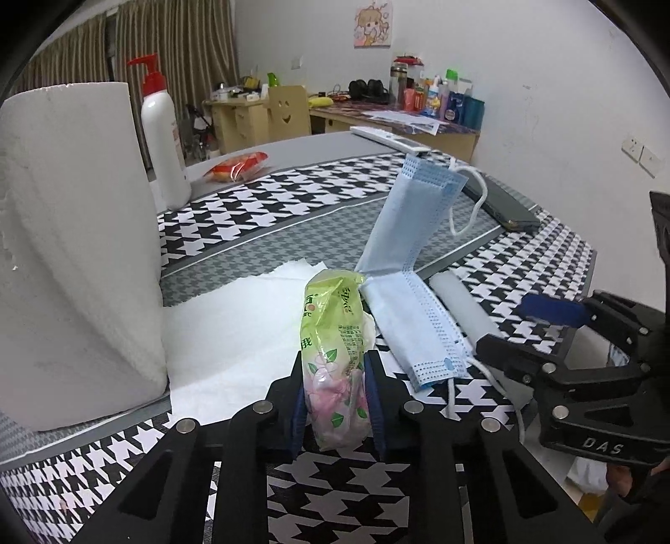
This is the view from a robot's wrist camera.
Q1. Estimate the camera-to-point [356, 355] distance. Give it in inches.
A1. It's 4 inches away.

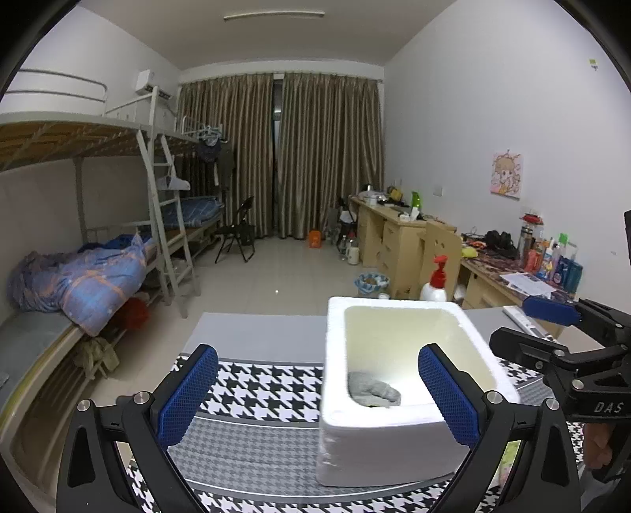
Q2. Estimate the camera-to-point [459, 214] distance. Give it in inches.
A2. It's 70 inches away.

